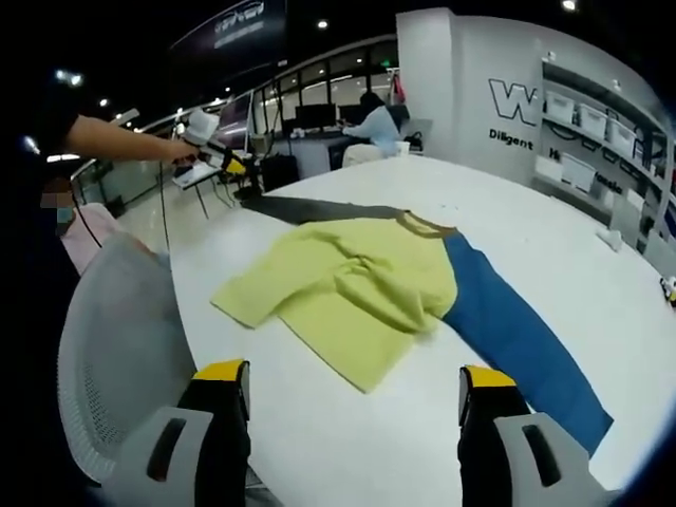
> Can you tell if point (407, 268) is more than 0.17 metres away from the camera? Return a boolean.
true
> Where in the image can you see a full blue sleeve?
(523, 338)
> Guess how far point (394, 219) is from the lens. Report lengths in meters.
0.458
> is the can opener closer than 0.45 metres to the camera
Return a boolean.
no can opener in view
